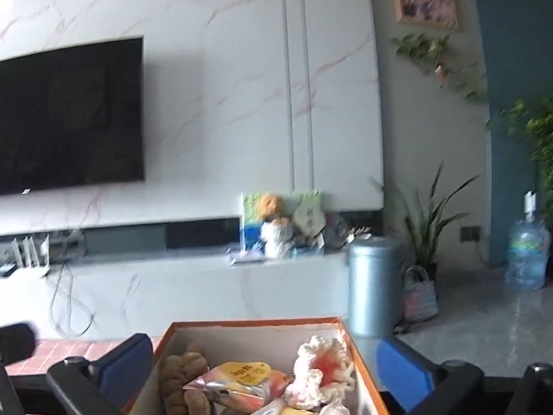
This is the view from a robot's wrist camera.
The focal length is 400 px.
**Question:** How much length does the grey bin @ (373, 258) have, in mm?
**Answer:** about 416 millimeters

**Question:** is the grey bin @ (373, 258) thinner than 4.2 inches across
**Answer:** no

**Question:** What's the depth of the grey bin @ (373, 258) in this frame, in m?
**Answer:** about 1.510 meters

